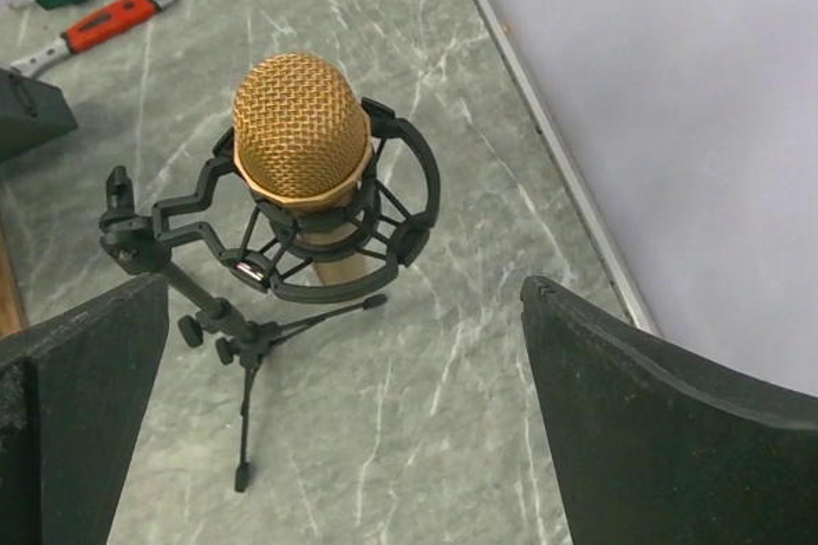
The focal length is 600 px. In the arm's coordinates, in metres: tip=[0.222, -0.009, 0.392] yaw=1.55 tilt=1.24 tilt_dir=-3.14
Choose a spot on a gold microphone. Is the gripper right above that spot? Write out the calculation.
Gold microphone: at (301, 118)
Going straight down, the gripper lands at: (385, 399)
Error right in the picture ≈ -0.016 m
Error up in the picture ≈ 0.061 m
Picture right, in the arm's axes = (cos(yaw), sin(yaw)) = (cos(1.55), sin(1.55)) = (0.021, 1.000)
Picture up, in the arm's axes = (-sin(yaw), cos(yaw)) = (-1.000, 0.021)
Move = error right × picture right + error up × picture up = -0.016 × (0.021, 1.000) + 0.061 × (-1.000, 0.021) = (-0.061, -0.015) m
New position = tip + move = (0.222, -0.009) + (-0.061, -0.015) = (0.161, -0.024) m
Distance to move = √((-0.061)² + (-0.015)²) = 0.063 m
Lined up (within 0.02 m)? 0.063 ≥ 0.02, so no
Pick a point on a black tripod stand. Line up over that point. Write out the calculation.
Black tripod stand: at (129, 240)
Going straight down, the gripper lands at: (385, 399)
Error right in the picture ≈ -0.095 m
Error up in the picture ≈ 0.039 m
Picture right, in the arm's axes = (cos(yaw), sin(yaw)) = (cos(1.55), sin(1.55)) = (0.021, 1.000)
Picture up, in the arm's axes = (-sin(yaw), cos(yaw)) = (-1.000, 0.021)
Move = error right × picture right + error up × picture up = -0.095 × (0.021, 1.000) + 0.039 × (-1.000, 0.021) = (-0.041, -0.094) m
New position = tip + move = (0.222, -0.009) + (-0.041, -0.094) = (0.181, -0.103) m
Distance to move = √((-0.041)² + (-0.094)²) = 0.103 m
Lined up already (within 0.02 m)? 0.103 ≥ 0.02, so no
